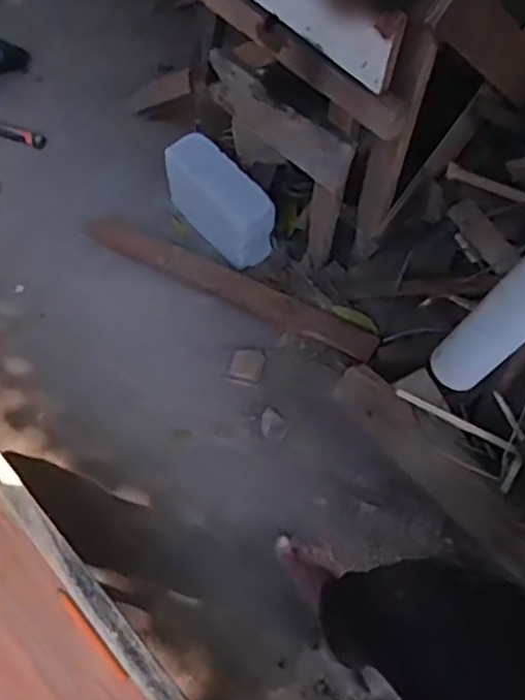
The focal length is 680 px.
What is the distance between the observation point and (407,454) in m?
1.171

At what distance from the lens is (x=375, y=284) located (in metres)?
1.457

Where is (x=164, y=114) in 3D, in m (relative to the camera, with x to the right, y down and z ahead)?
(-0.262, -0.632, 1.765)

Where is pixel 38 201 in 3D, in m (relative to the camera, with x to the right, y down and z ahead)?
(-0.577, -0.382, 1.679)

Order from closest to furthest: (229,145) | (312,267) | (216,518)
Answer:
1. (216,518)
2. (312,267)
3. (229,145)

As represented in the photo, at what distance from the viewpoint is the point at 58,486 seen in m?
1.302

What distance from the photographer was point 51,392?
1.440m

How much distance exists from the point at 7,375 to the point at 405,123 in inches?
37.95

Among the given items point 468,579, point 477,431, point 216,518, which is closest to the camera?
point 468,579

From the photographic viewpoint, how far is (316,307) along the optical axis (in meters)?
1.465

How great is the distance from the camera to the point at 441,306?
124.1 cm

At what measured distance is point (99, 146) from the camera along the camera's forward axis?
1744 millimetres

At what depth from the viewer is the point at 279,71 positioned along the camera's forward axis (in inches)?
44.99

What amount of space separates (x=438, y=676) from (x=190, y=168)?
3.444 feet

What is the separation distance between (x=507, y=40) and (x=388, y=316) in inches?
20.57

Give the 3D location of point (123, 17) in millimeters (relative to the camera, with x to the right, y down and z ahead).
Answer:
(-426, -1023, 1997)

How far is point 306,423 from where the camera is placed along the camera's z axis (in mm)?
1368

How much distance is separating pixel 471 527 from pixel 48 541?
650mm

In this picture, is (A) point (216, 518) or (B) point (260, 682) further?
(A) point (216, 518)

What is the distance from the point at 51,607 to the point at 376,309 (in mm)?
836

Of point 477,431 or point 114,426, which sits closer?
point 477,431

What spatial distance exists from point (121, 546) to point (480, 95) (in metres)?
1.038

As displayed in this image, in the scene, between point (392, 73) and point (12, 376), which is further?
point (12, 376)
